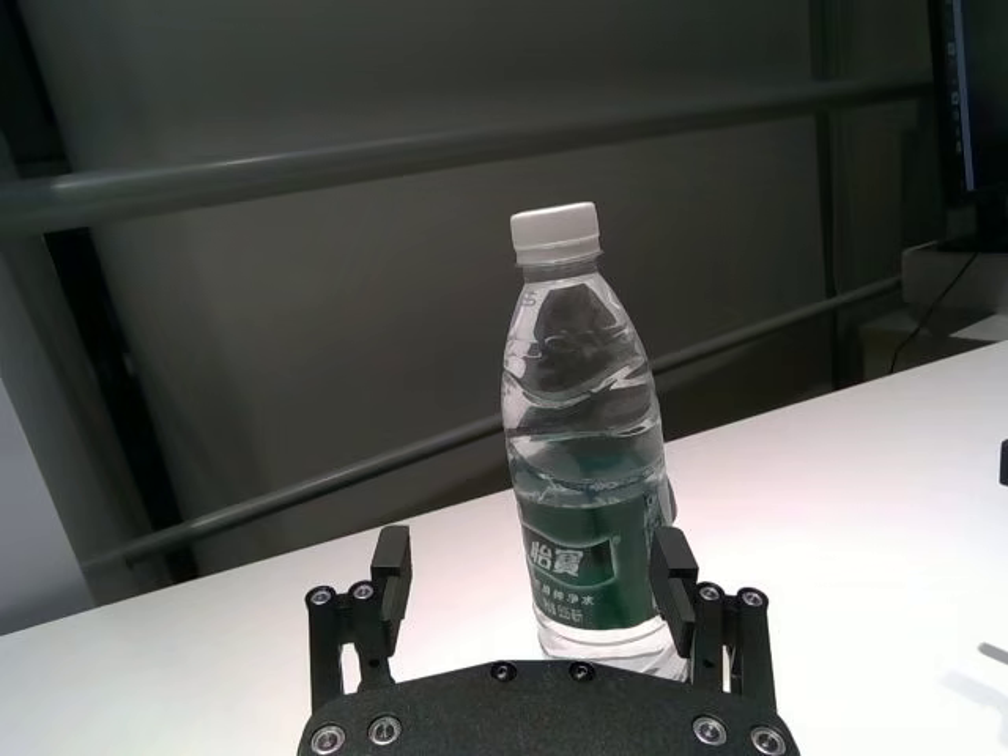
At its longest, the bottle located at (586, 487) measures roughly 16.9 cm.
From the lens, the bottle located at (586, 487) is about 22.3 cm away.
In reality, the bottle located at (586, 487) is 5.9 cm wide.
